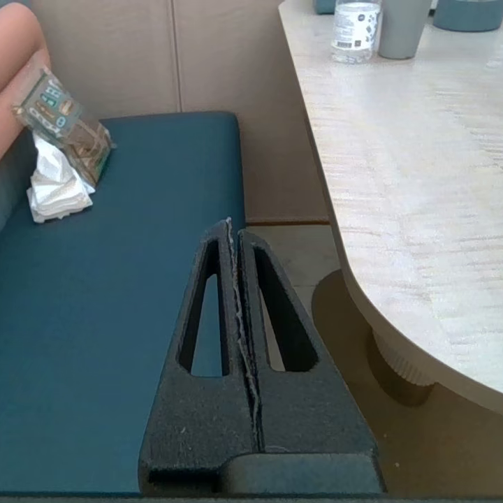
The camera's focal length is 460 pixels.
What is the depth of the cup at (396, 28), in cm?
74.0
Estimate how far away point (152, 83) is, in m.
1.364
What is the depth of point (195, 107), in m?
1.412
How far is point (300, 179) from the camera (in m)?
1.554
